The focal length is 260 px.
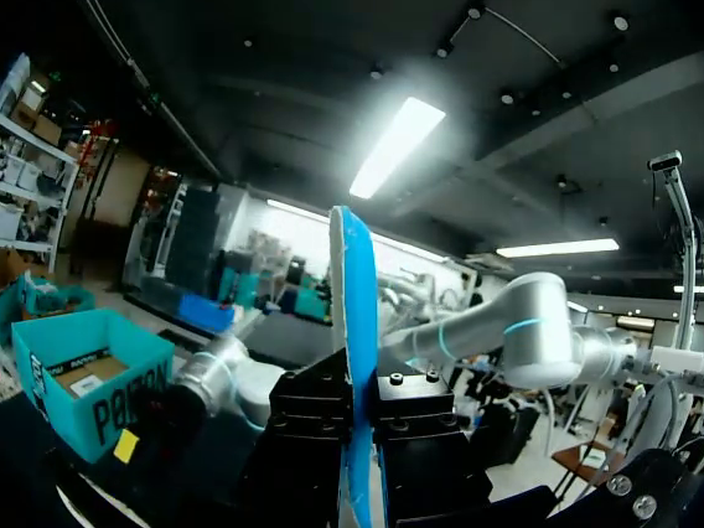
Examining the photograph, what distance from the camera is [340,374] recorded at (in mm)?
88

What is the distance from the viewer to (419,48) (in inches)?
58.60

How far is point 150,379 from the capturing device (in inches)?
17.74

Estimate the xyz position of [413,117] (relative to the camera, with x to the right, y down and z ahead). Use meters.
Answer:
(0.426, -1.033, 1.602)

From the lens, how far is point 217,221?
161.0 centimetres

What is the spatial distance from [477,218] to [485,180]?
1082 mm

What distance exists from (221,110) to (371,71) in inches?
101.32

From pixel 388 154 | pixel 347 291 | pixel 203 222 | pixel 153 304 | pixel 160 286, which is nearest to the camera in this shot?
pixel 347 291

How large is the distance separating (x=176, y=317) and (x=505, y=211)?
381.8 cm

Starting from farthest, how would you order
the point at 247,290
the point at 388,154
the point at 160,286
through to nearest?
1. the point at 388,154
2. the point at 247,290
3. the point at 160,286

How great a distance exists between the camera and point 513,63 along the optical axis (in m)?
1.219

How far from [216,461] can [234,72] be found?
3.456m

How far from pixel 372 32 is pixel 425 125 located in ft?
3.073

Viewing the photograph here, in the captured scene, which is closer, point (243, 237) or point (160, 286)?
point (160, 286)

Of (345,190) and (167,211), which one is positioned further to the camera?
(345,190)

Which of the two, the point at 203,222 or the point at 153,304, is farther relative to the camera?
the point at 203,222

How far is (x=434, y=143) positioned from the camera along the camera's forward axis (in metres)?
2.565

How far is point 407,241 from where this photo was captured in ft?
14.914

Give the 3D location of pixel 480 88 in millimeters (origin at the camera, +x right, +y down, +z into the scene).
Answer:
(1056, -1455, 1623)

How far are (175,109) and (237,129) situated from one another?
120.3 cm

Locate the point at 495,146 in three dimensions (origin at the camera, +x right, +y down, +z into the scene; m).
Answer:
(1.288, -1.055, 1.941)

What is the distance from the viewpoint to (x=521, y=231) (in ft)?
11.399

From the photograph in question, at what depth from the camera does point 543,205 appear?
239.2cm
